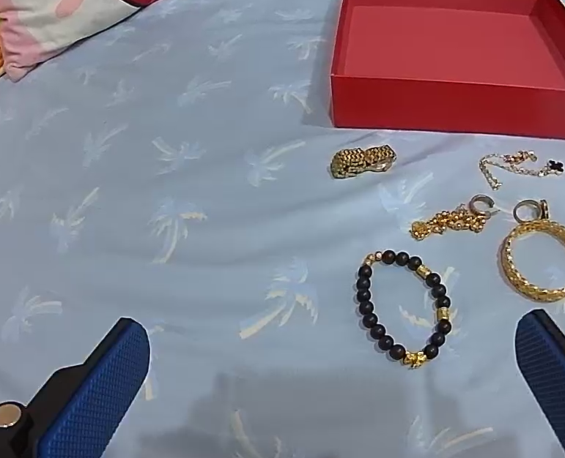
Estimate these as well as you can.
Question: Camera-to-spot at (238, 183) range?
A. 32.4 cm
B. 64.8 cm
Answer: A. 32.4 cm

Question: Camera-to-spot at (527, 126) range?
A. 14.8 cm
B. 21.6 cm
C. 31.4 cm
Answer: C. 31.4 cm

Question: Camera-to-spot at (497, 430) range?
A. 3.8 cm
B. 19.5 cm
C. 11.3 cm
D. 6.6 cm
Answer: B. 19.5 cm

